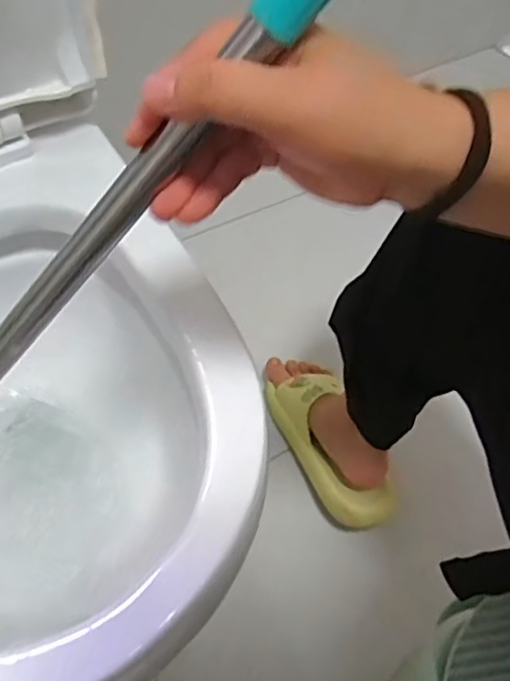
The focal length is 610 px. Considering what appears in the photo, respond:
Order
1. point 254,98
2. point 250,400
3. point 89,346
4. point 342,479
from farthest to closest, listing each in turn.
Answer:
point 342,479 → point 89,346 → point 250,400 → point 254,98

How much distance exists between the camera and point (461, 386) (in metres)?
0.54

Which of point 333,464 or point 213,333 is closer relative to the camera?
point 213,333

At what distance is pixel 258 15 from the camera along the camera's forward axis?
0.706 ft

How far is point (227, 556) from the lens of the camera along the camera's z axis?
1.245 feet

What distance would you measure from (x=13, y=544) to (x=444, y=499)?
46.0cm

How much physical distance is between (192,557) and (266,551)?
0.41m

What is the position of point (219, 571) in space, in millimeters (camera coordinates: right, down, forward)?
(-22, 137, 374)

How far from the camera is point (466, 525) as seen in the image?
0.70 m

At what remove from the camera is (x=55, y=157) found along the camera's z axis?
0.56 meters

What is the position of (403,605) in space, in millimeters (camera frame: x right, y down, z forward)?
(173, 309, 749)

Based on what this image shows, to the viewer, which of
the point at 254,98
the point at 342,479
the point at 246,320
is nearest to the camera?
the point at 254,98

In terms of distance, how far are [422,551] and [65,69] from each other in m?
0.65

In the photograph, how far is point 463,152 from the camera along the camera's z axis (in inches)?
9.45

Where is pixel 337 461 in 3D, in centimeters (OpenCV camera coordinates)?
(9.8, 14.4, 75.6)

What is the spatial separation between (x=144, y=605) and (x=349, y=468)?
429 mm

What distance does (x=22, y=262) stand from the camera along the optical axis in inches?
21.50

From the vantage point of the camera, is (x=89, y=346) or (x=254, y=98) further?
(x=89, y=346)

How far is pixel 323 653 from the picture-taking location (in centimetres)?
73.6

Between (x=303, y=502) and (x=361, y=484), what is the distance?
3.34 inches

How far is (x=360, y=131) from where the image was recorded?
0.23m

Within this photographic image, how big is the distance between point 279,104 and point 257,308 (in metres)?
0.66

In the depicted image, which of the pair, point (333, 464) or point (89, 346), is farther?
point (333, 464)
